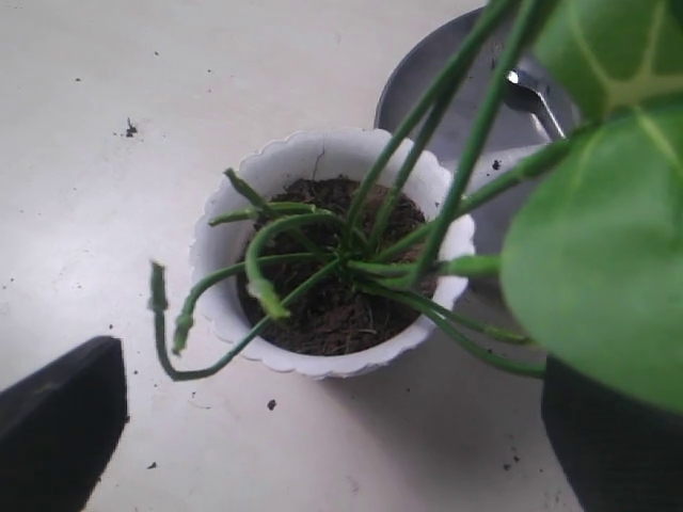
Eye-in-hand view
Input: Advance the TCP 50 mm along its approach direction: would it remain short of the soil located at (335, 320)? Yes or no?
Output: Yes
Input: Does the direction the gripper faces take it within 20 mm of the soil located at (335, 320)? Yes or no?
Output: No
